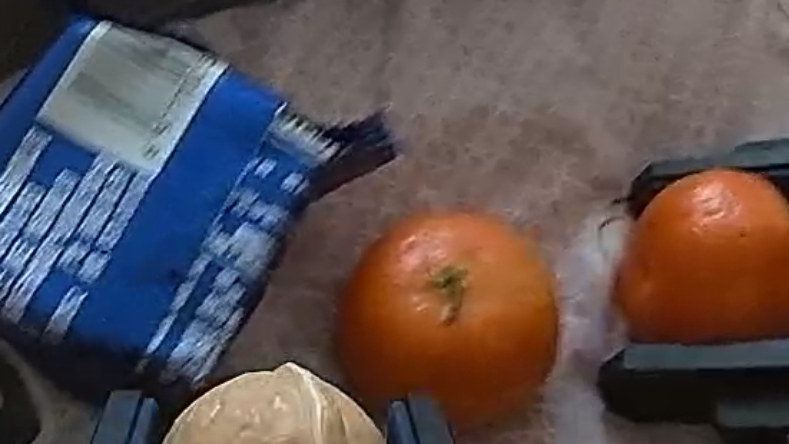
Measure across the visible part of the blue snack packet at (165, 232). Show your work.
True size: about 5.1 cm
Opposite edges: (6, 100), (255, 307)
Size in the image = sqrt((255 - 6)^2 + (307 - 100)^2) = 324 px
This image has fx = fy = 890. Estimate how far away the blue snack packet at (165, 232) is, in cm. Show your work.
Depth = focal length * true size / size in the image = 890 * 5.1 / 324 = 14.0 cm
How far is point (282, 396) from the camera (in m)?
0.108
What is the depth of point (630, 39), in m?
0.196
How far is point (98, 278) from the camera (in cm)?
12.8
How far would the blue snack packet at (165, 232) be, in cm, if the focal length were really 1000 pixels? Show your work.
Depth = focal length * true size / size in the image = 1000 * 5.1 / 324 = 15.7 cm
